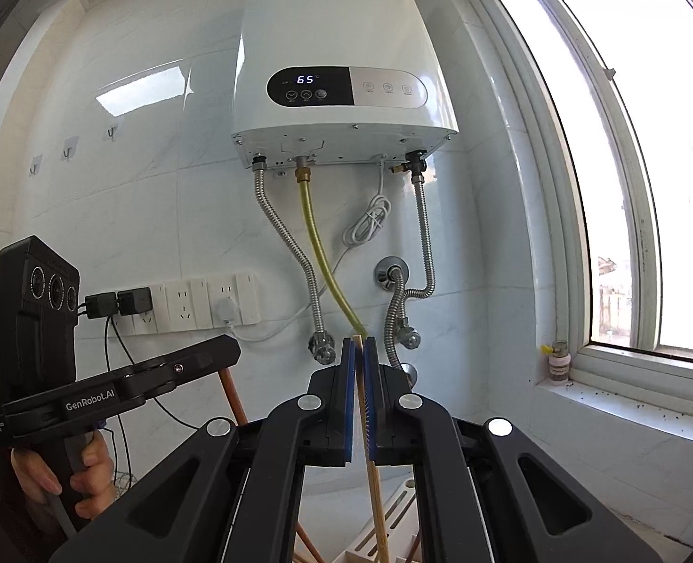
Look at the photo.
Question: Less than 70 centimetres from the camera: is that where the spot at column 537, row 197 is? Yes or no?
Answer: yes

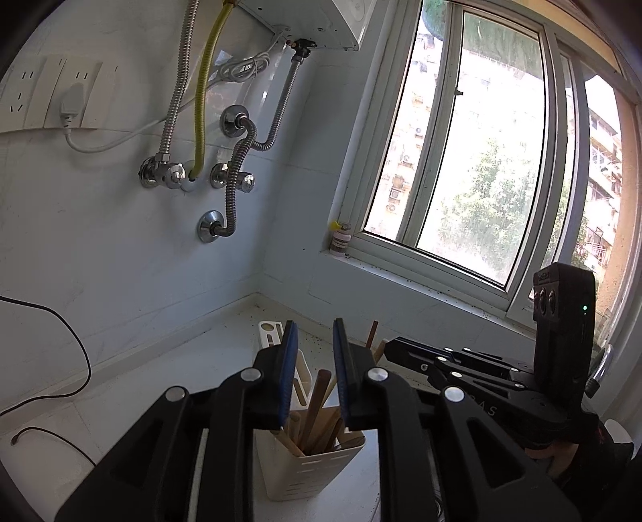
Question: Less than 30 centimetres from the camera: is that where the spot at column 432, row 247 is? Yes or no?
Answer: no

